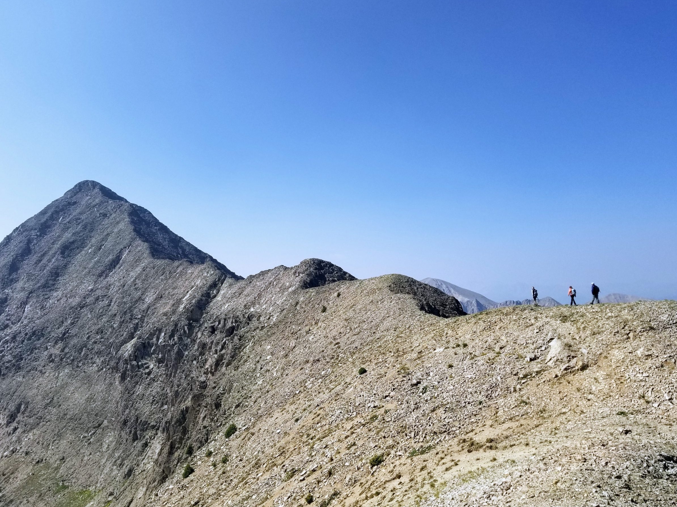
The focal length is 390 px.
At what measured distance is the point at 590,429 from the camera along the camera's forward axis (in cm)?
1888

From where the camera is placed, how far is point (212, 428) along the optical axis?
47.4m

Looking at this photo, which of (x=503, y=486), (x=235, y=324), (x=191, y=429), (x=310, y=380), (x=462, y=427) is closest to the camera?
(x=503, y=486)

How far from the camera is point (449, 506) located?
16.5 metres

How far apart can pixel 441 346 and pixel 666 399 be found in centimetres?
1588

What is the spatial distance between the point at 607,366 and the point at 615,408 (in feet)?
11.0

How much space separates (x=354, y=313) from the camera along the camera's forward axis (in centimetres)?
5096

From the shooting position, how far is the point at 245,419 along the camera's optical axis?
4372 cm

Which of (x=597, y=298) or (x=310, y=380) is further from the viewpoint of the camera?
(x=310, y=380)

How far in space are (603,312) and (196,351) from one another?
6411 cm

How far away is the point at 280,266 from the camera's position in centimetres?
7821

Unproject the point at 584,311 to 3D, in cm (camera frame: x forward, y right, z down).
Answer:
(2851, 1795, 433)

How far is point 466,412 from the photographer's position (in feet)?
80.5

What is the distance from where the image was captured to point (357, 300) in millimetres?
53788

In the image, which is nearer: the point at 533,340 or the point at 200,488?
the point at 533,340

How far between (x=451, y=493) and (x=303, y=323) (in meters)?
40.0

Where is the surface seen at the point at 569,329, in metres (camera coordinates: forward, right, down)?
(27.10, 15.99, 5.34)

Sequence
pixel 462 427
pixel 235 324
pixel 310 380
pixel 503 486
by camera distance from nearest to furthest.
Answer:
pixel 503 486
pixel 462 427
pixel 310 380
pixel 235 324

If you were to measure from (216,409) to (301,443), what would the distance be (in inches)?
955

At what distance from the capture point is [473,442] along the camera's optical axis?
2144cm

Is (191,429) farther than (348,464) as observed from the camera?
Yes

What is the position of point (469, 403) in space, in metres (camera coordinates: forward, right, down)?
(25.18, 8.49, 9.78)

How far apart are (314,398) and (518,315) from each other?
20.0m
